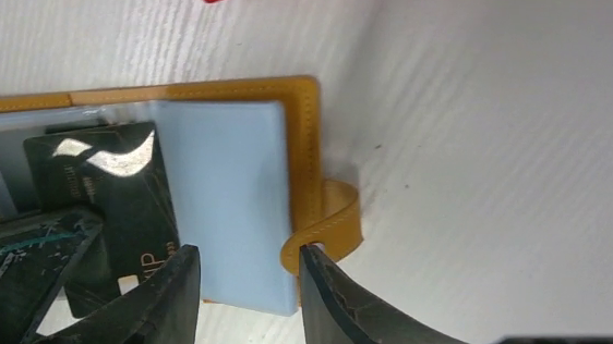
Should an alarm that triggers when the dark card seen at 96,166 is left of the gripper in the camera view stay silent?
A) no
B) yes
A)
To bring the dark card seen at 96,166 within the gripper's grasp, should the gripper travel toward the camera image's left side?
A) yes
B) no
A)
